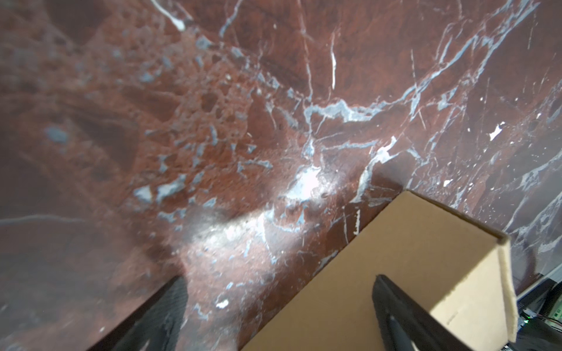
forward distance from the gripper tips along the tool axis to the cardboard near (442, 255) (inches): 0.2
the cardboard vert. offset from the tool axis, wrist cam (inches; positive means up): 0.5
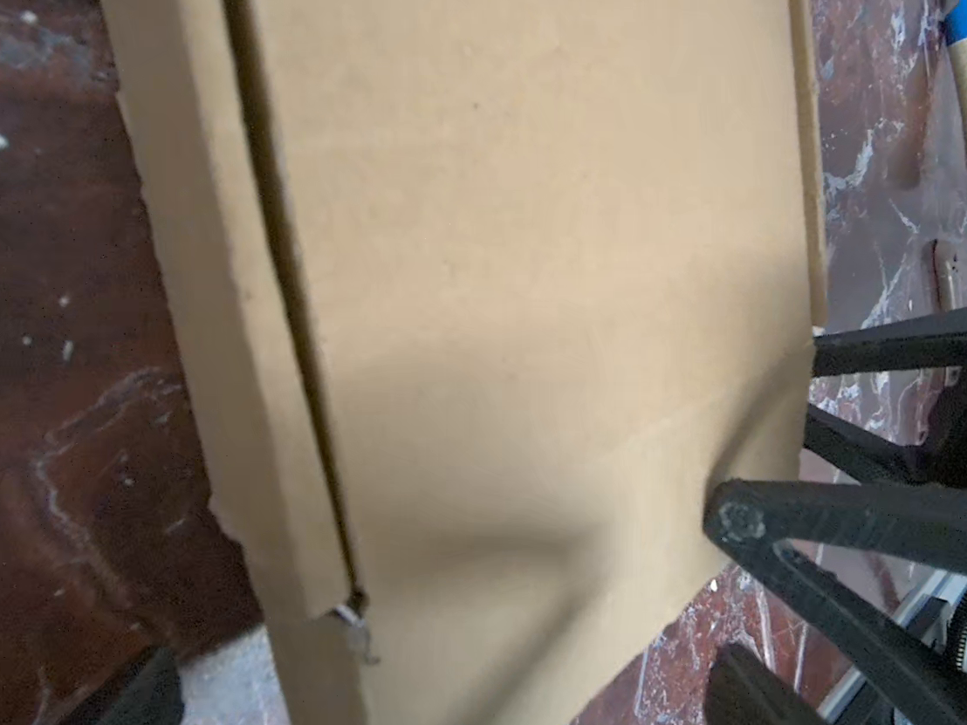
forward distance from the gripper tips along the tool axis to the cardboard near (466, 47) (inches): 1.2
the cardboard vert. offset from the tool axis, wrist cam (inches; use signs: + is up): 3.4
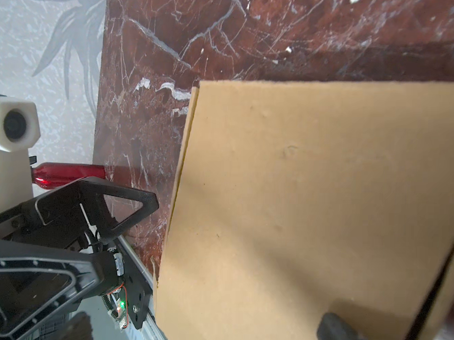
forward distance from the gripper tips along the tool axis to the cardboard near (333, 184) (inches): 0.9
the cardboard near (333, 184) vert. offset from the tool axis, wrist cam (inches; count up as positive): 1.9
